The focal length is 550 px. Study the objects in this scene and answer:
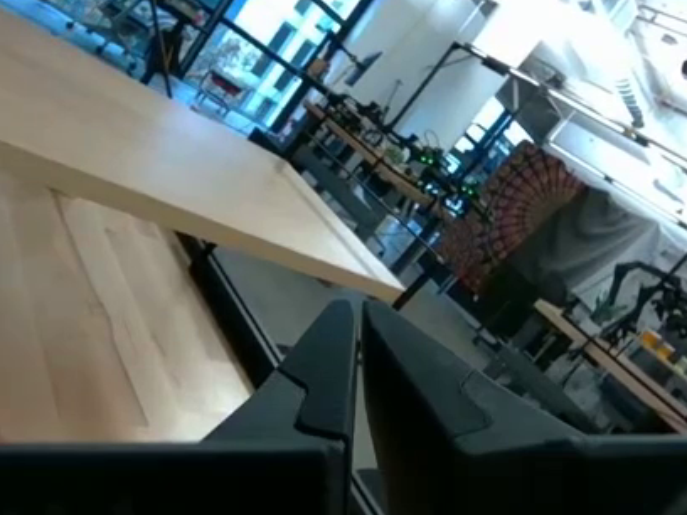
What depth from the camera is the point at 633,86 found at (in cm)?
383.5

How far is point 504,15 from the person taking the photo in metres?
3.948

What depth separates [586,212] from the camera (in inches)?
129.41

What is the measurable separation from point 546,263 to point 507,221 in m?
0.352

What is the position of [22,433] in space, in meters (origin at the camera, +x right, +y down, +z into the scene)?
(-0.161, 0.088, 0.269)

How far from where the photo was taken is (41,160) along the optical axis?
197 millimetres

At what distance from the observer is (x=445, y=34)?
13.009 feet

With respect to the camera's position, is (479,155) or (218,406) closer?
(218,406)

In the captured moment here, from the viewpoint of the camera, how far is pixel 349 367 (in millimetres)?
77

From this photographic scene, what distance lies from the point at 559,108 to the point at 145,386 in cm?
421.7

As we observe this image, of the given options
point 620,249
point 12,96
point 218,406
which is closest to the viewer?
point 12,96

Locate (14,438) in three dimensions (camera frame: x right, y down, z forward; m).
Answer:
(-0.162, 0.089, 0.263)

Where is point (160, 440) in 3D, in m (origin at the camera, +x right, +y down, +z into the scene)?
(-0.111, 0.110, 0.330)

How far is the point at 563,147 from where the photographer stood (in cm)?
403.1

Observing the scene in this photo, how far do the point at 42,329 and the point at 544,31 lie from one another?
13.832 feet

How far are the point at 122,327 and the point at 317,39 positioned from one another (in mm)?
3769

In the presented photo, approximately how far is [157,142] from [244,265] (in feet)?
0.882

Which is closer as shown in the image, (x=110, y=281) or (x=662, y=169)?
(x=110, y=281)

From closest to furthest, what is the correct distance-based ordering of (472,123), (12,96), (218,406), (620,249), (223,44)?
(12,96)
(218,406)
(620,249)
(223,44)
(472,123)

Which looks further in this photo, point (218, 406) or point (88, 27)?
point (88, 27)

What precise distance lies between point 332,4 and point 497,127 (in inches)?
56.92

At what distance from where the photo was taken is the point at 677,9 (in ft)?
11.327

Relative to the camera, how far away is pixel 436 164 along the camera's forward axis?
352.1 cm
